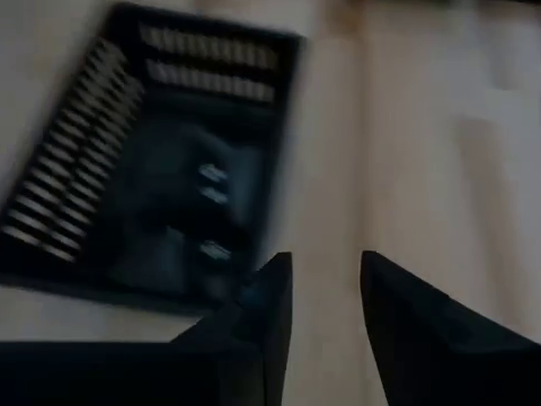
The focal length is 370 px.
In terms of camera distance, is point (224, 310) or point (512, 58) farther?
point (512, 58)

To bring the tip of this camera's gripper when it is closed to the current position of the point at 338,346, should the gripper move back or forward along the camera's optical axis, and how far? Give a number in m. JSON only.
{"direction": "forward", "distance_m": 0.077}

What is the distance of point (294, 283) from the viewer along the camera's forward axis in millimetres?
197

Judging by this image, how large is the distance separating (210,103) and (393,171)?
0.409 ft

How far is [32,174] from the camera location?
16.0 centimetres

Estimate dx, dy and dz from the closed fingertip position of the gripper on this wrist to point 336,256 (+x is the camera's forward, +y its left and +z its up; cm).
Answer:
(9.6, -2.1, -1.1)

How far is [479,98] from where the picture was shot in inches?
10.05

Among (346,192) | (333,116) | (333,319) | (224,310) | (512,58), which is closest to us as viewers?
(224,310)

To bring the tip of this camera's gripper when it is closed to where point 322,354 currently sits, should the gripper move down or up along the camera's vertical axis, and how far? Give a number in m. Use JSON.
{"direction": "down", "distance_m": 0.058}

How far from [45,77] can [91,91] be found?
81mm

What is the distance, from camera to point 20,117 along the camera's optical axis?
0.230m

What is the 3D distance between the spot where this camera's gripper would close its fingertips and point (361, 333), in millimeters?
99

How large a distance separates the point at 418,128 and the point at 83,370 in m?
0.246

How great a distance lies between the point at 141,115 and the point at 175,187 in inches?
2.17

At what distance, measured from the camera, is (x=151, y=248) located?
196 millimetres

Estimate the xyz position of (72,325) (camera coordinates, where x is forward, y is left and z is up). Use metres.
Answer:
(0.184, 0.097, -0.060)

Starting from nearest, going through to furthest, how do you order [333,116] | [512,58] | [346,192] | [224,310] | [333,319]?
[224,310] → [333,319] → [346,192] → [333,116] → [512,58]

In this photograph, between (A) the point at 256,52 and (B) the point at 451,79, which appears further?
(B) the point at 451,79

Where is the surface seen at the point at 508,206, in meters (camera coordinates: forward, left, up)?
(0.221, -0.150, -0.002)

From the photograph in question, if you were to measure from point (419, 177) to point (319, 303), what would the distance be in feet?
0.339

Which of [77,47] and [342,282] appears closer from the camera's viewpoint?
[342,282]

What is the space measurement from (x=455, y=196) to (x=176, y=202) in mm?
169

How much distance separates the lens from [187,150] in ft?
0.725

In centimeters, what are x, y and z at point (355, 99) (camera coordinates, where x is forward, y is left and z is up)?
(24.9, -5.9, 7.1)

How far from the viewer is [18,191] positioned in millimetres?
155

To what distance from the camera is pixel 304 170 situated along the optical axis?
22.5 cm

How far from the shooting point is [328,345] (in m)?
0.185
